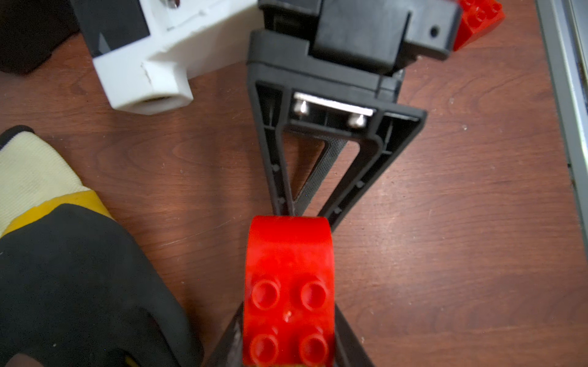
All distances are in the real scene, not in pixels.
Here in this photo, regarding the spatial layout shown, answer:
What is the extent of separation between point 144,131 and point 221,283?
0.449ft

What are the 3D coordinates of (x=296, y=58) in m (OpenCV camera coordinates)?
(0.003, -0.047, 0.079)

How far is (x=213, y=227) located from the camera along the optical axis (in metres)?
0.17

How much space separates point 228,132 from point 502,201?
24.1 cm

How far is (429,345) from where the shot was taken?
0.17 m

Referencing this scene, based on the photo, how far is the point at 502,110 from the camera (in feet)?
0.60

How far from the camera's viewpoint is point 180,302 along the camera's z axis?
0.532 feet

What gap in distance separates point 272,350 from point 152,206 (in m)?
0.15

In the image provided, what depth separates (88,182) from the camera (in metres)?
0.17

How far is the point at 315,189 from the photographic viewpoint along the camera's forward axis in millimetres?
151

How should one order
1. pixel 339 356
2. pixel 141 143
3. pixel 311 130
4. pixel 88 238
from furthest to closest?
pixel 141 143 → pixel 88 238 → pixel 311 130 → pixel 339 356

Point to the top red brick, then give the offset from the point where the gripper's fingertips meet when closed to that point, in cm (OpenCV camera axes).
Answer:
(288, 270), offset (-0.1, -2.4, -2.2)

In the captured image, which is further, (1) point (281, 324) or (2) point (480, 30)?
(2) point (480, 30)

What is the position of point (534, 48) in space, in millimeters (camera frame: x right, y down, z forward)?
(224, -121, 189)

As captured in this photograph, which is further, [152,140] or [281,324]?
[152,140]

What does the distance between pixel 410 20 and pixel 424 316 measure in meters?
0.19

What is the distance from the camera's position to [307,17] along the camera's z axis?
0.253 feet

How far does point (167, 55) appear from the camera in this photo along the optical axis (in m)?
0.10
